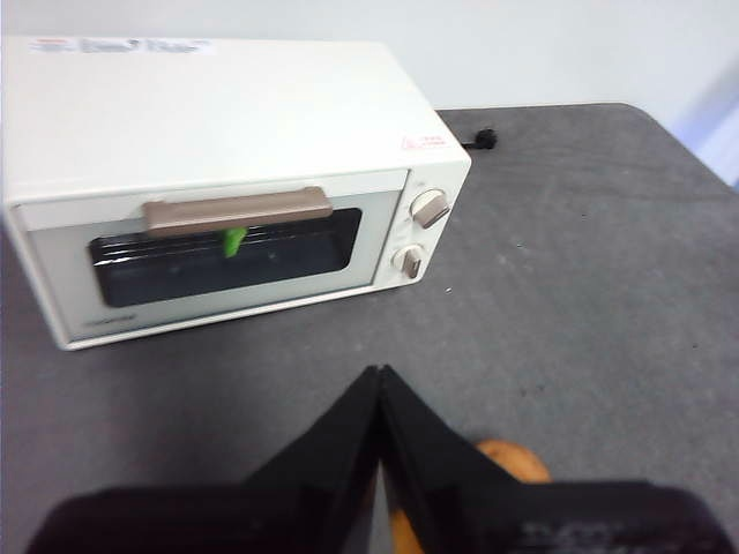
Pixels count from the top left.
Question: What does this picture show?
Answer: A white toaster oven with a brown handle and two knobs sits on a dark grey table, with a black gripper in front of some orange things at the bottom.

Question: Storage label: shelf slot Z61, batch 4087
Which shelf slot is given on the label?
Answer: The shelf slot is Z61.

Question: Give the 3D distance separating the oven at x=230, y=115 and the spot at pixel x=487, y=377. Report lengths in cm. A rough figure will do.
Answer: 37

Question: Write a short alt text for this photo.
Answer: A white toaster oven on a dark table, seen from above a black gripper.

Question: What's the range from the camera to the oven at x=230, y=115, in cm? A rough figure will do.
Answer: 44

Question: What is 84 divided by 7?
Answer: 84 divided by 7 is 12.

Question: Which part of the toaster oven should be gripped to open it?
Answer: Handle

